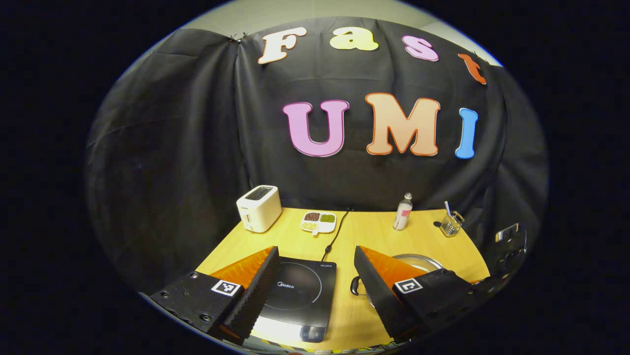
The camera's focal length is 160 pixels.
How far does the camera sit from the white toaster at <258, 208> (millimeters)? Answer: 562 mm
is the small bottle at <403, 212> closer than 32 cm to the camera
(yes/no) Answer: no
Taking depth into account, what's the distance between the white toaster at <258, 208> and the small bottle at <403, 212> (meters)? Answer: 0.563 m
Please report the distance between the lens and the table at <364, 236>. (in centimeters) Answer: 58.7 cm
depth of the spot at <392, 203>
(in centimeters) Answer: 71.9 cm
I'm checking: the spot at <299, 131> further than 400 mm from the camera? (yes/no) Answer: yes
